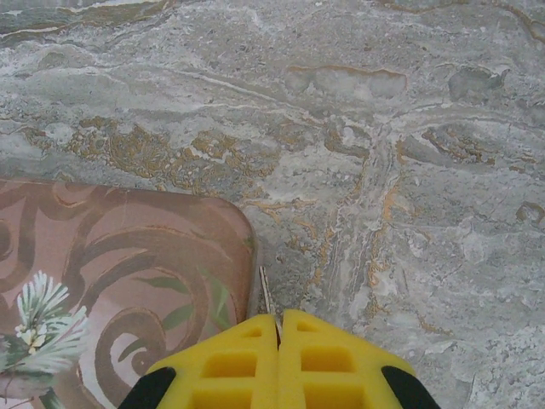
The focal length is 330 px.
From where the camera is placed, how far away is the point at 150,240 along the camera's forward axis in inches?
4.61

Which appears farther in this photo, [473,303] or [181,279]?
[473,303]

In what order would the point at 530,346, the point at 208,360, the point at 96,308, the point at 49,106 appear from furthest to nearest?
the point at 49,106 > the point at 530,346 > the point at 96,308 > the point at 208,360

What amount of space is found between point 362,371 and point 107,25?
234mm

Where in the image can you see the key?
(266, 294)

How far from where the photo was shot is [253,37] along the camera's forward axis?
7.83 inches

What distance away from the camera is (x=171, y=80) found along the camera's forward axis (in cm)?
19.6

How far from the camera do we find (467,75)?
0.623 feet

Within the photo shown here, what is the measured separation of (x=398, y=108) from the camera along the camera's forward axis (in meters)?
0.19

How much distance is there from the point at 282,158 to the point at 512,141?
0.419 feet

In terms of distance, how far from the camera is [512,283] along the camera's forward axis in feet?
0.56

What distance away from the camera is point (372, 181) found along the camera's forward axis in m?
0.18

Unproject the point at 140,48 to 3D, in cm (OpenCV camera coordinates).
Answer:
(-8.1, -9.5, 20.1)

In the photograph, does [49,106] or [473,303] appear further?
[49,106]

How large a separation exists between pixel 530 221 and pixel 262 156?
0.486ft

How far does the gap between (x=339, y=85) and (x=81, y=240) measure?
153 millimetres

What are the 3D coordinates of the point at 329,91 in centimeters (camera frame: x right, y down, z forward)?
(3.2, -6.5, 19.1)

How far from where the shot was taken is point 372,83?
0.19 meters
